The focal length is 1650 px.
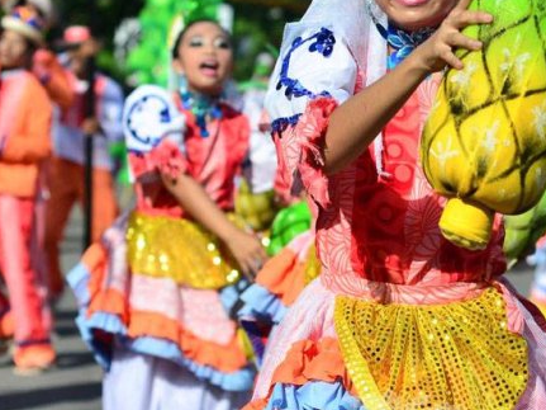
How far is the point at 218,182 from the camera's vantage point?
6119 millimetres

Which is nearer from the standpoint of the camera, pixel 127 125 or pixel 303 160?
pixel 303 160

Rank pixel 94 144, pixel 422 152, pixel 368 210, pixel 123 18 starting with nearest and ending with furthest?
pixel 422 152 → pixel 368 210 → pixel 94 144 → pixel 123 18

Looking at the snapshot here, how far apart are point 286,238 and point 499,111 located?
310 cm

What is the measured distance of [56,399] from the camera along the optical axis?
902cm

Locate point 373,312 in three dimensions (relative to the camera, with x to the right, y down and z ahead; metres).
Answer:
(0.21, 0.22, 3.44)

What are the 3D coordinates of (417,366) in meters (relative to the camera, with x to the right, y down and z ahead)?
(0.29, 0.33, 3.35)

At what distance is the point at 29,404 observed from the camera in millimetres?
8835

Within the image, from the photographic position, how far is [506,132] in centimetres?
276

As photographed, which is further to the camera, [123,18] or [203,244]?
[123,18]

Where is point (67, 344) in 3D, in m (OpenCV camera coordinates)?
(-1.37, 0.93, 11.11)

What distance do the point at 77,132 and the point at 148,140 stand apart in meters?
6.17

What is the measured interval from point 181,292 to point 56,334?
552cm

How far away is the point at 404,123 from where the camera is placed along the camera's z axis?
3476 millimetres

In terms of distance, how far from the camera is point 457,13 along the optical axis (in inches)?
111

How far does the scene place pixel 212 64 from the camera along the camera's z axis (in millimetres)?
6138

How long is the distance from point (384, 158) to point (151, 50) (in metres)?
8.50

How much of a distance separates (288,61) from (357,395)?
0.70 meters

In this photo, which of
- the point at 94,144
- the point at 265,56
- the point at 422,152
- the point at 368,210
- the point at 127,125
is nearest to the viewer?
the point at 422,152

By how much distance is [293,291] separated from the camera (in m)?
5.05

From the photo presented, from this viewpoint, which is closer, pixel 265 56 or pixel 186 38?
pixel 186 38

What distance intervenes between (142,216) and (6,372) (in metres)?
3.84

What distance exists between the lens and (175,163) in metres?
5.85
